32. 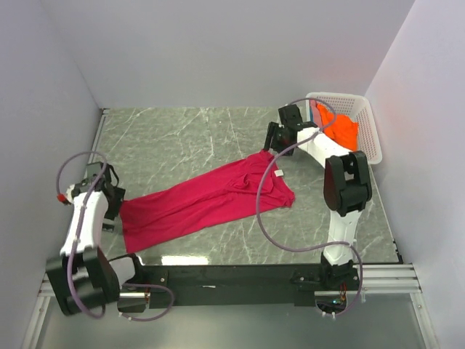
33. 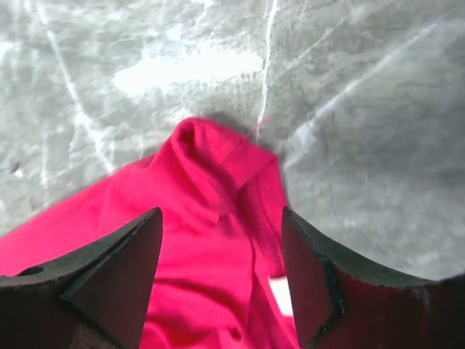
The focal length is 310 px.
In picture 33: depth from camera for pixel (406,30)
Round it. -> 15 centimeters
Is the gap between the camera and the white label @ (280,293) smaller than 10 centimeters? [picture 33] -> no
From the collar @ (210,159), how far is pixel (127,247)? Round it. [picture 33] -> 10 centimeters
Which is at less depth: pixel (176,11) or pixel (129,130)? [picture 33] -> pixel (176,11)
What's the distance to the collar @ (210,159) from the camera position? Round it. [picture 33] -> 19 centimeters
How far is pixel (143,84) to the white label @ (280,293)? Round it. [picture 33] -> 16 centimeters
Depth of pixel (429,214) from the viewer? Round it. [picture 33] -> 17 centimeters
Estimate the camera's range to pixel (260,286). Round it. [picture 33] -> 21 centimeters
